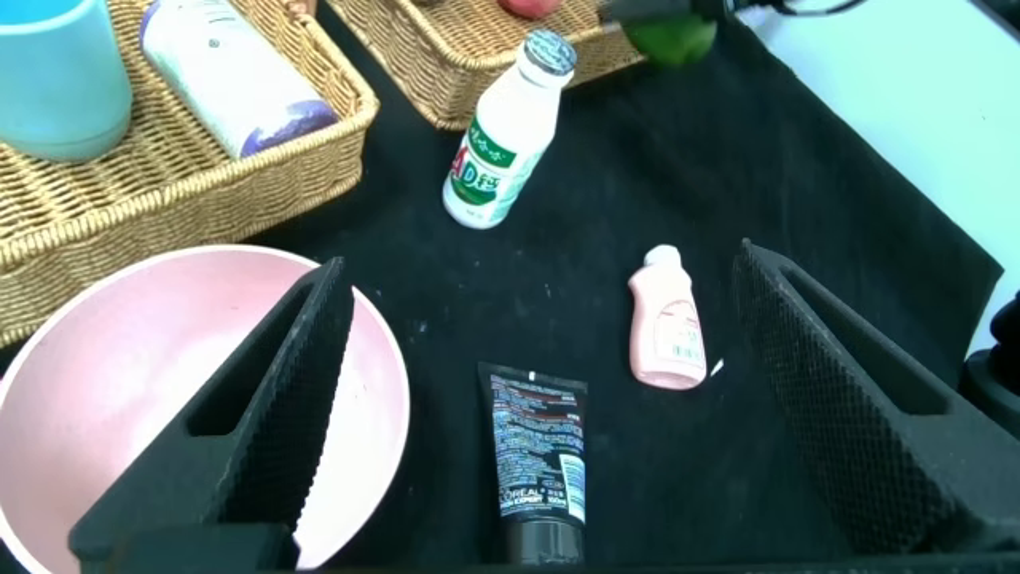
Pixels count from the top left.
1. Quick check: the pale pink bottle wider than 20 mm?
yes
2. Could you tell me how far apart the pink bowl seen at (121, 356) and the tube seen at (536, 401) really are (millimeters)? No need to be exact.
216
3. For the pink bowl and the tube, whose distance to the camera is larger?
tube
